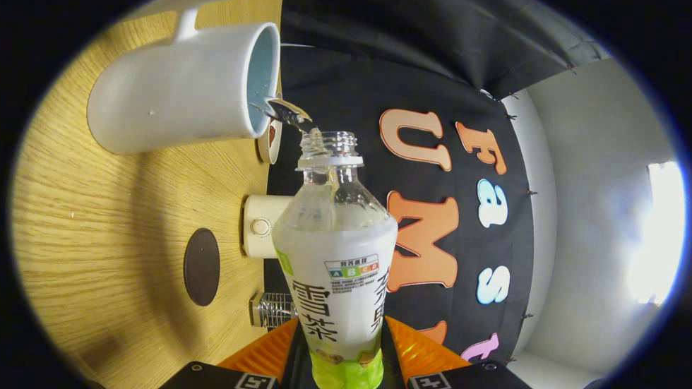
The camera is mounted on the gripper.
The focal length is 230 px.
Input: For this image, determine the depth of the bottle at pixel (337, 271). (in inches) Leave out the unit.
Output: 3.1
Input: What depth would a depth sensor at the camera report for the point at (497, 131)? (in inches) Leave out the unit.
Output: 36.9
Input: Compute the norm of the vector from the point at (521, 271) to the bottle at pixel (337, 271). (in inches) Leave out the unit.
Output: 45.1
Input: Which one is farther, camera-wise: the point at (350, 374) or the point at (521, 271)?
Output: point at (521, 271)
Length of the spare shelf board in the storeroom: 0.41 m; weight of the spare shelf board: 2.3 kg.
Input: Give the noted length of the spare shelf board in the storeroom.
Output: 0.41 m
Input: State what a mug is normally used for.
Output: A mug is normally used for drinking beverages such as tea or coffee.
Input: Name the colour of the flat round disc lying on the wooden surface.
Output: Dark brown
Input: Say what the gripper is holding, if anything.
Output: The gripper is holding a clear plastic bottle with a white and green label.
